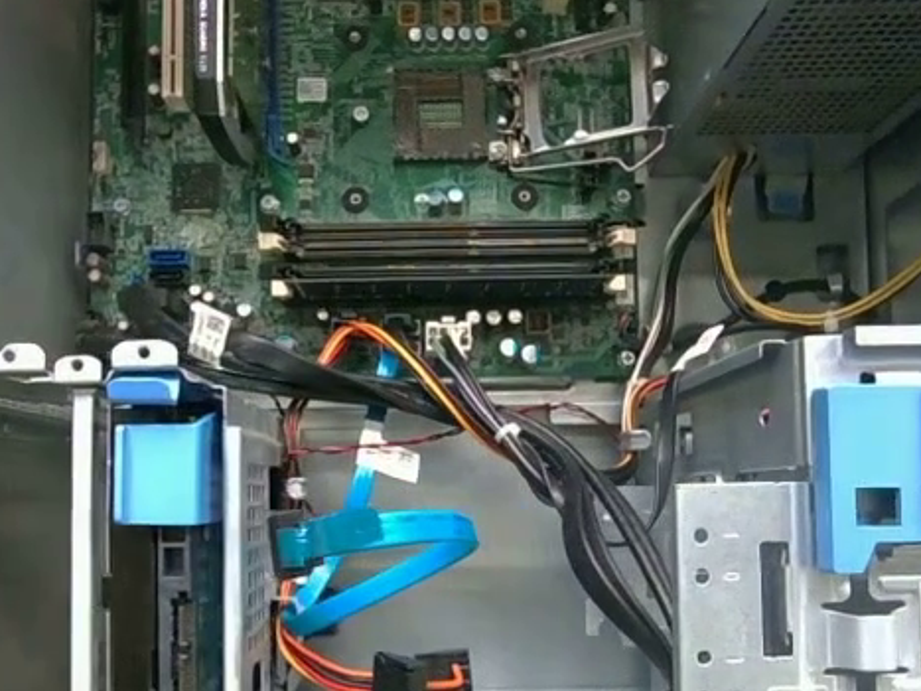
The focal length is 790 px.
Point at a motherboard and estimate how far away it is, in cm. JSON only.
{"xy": [407, 151], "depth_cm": 34.7}
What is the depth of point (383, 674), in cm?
18.2
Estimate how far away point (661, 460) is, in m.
0.27
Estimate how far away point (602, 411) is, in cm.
34.8
